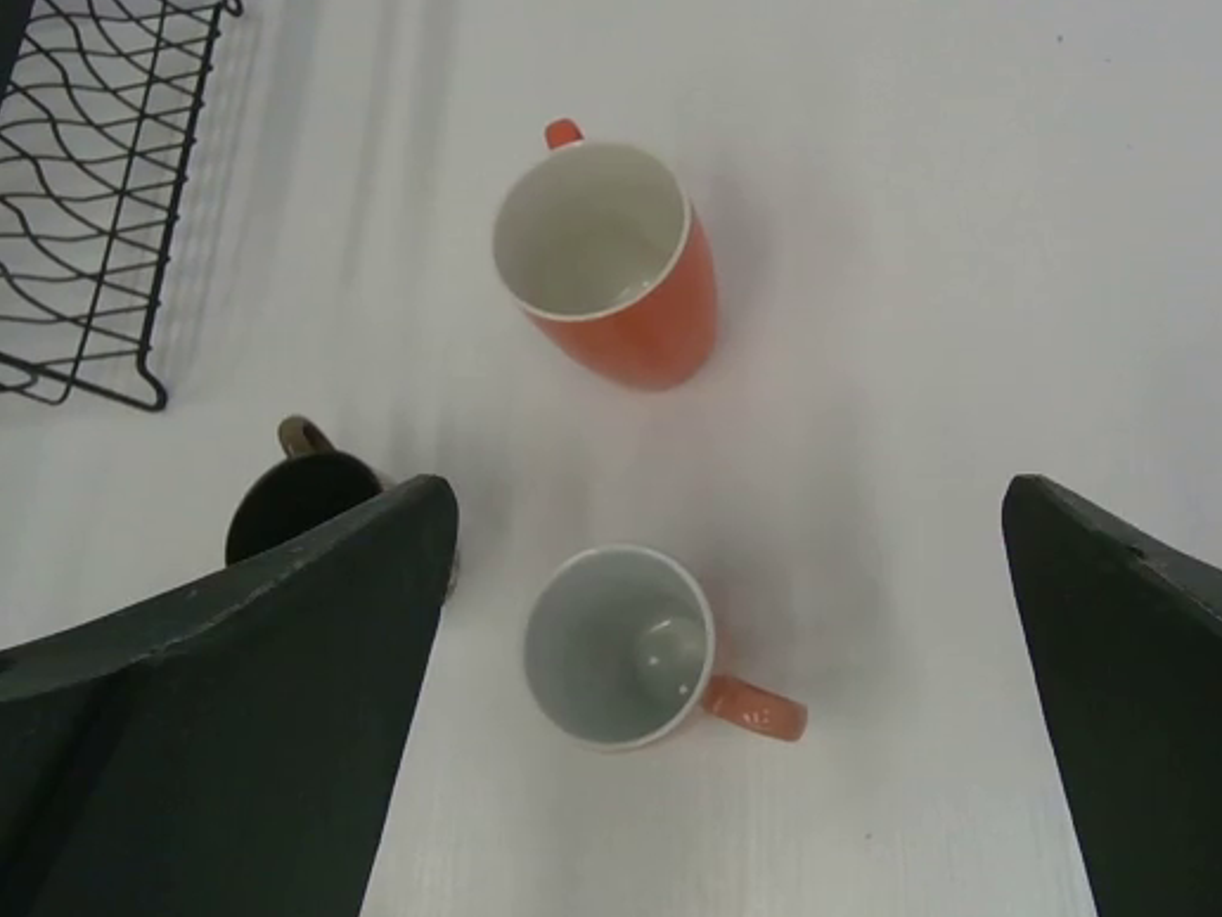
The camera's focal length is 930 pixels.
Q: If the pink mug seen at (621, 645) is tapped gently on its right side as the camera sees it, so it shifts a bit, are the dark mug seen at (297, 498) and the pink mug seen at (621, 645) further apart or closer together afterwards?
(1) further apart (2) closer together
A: 2
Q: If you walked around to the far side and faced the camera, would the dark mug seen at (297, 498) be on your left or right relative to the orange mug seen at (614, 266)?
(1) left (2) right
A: 2
